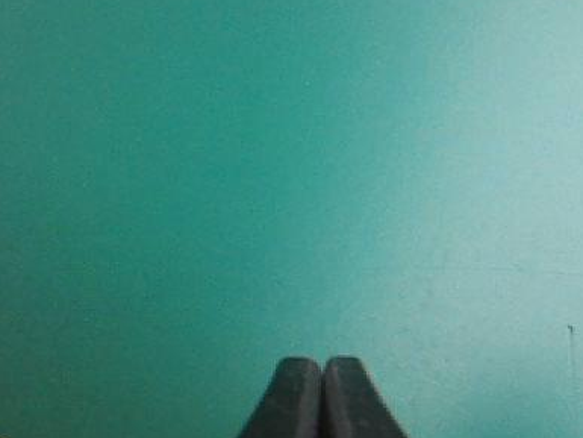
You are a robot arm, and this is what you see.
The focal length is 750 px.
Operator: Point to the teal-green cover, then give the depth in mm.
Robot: 465,114, 295 mm
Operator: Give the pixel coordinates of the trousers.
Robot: I can't spot any trousers.
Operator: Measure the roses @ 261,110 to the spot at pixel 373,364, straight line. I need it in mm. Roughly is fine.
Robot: I don't see the roses anywhere in the frame.
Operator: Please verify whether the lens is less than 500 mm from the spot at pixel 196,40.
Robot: yes
